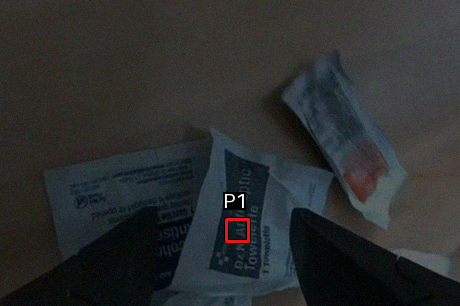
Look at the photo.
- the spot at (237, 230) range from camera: 12cm.
